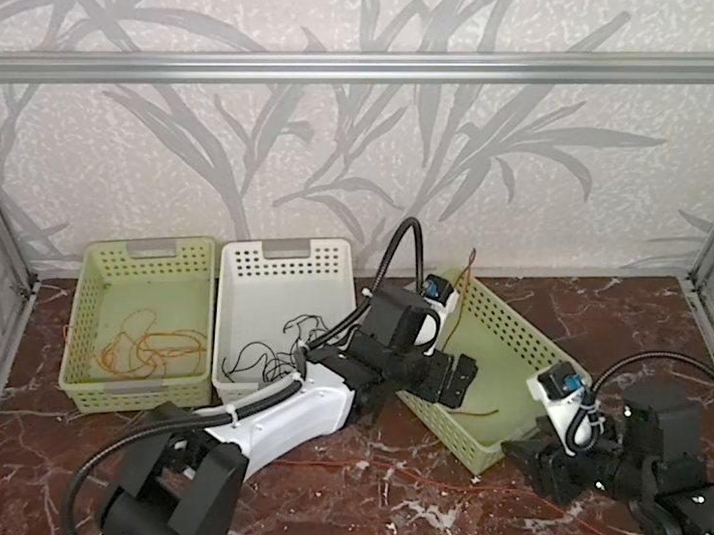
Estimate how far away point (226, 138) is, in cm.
107.8
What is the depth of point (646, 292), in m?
1.224
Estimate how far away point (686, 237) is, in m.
1.232
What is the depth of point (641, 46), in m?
0.976
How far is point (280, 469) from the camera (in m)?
0.995
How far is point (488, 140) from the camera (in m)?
1.088
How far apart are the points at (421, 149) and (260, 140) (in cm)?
24.7
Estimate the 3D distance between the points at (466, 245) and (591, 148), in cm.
25.2
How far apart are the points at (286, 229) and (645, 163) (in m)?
0.585
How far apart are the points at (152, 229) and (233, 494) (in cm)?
76.2
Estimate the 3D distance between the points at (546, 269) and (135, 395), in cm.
74.3
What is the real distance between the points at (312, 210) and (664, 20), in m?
0.567
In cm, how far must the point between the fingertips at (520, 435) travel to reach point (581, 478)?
11.8
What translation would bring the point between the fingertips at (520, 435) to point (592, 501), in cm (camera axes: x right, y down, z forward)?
12.9, 10.6, 11.5
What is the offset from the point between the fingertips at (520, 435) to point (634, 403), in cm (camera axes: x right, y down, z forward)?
5.8, -5.6, -18.7
